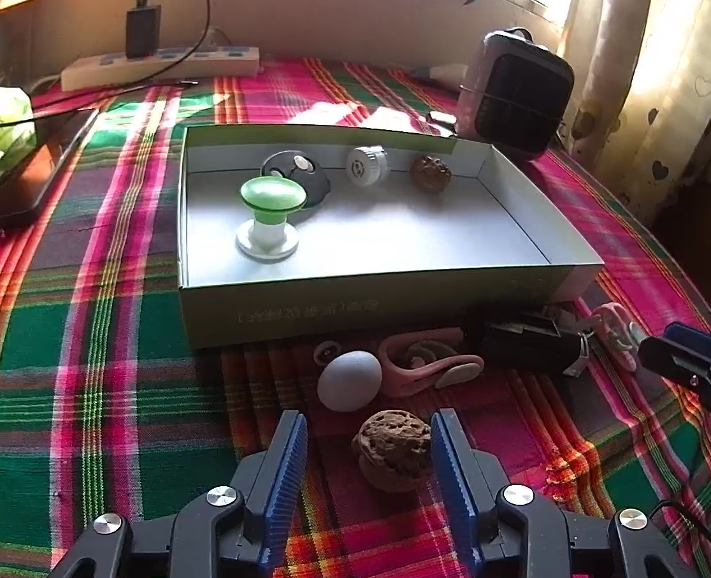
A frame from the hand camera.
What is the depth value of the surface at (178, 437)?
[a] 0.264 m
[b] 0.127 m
b
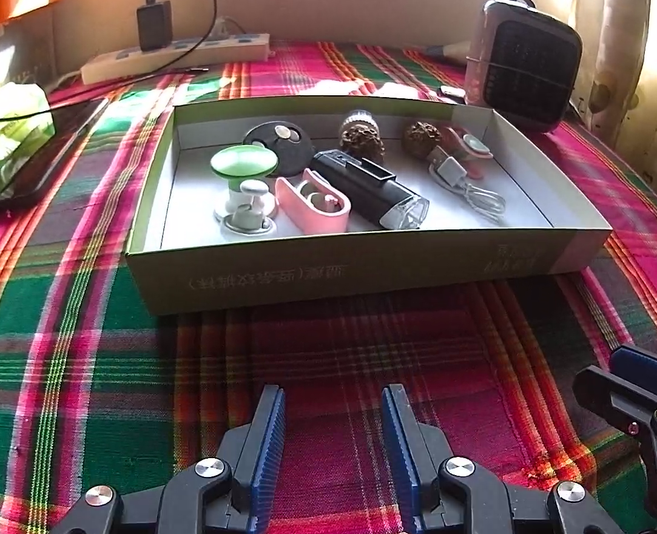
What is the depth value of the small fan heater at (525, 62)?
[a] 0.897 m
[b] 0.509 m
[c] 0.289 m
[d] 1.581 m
c
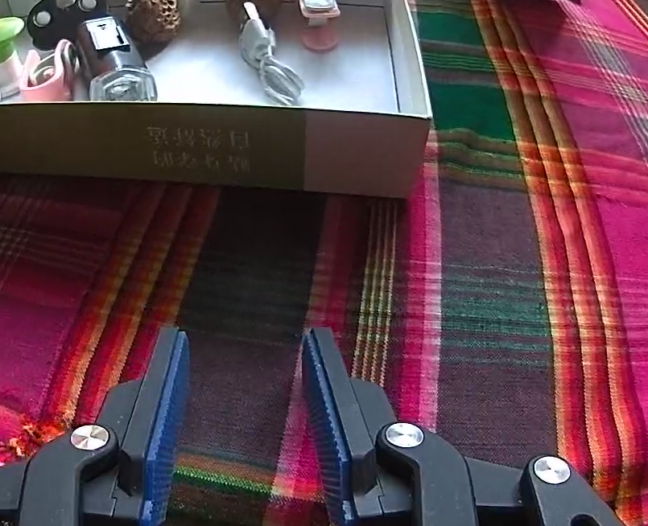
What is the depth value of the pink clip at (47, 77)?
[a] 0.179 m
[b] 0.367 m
a
